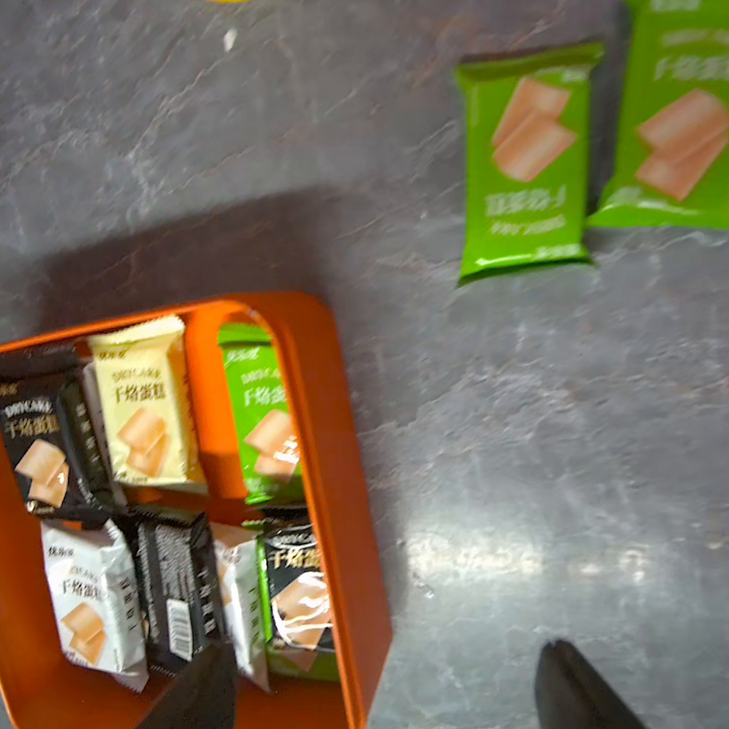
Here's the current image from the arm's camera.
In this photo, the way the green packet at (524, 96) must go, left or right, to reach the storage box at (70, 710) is left.
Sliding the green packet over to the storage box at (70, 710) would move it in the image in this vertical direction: down.
